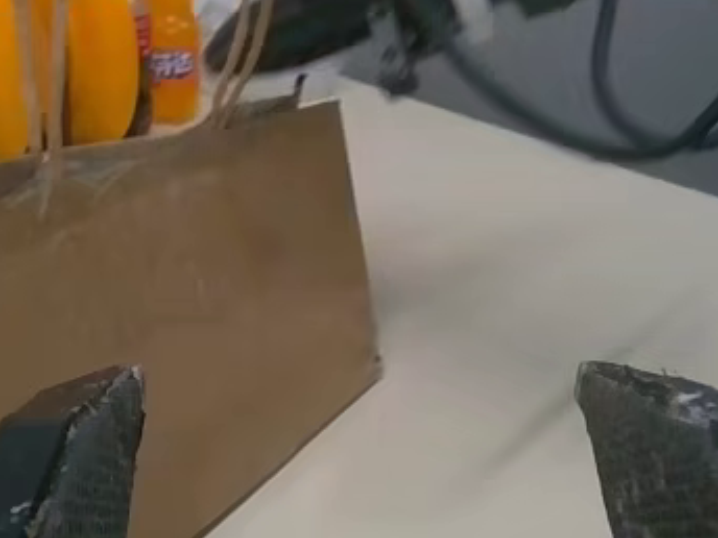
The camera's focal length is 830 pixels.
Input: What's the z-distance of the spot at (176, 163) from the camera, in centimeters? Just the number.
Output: 26.3
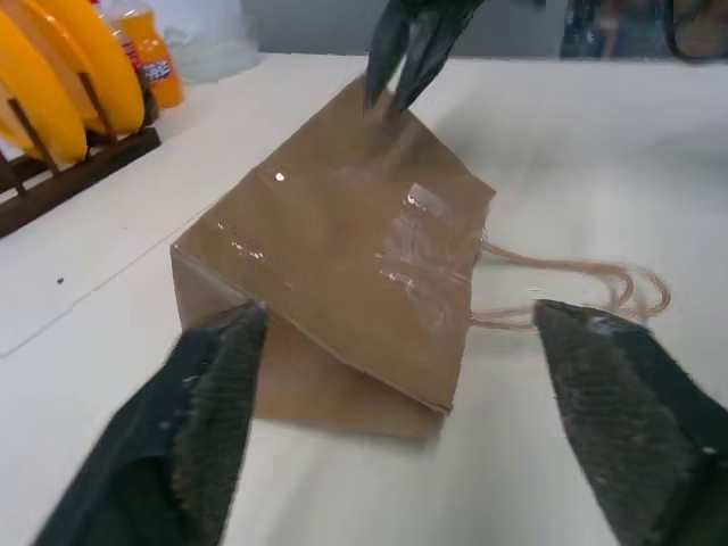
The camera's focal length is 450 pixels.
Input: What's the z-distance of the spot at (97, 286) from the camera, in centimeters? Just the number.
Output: 32.1
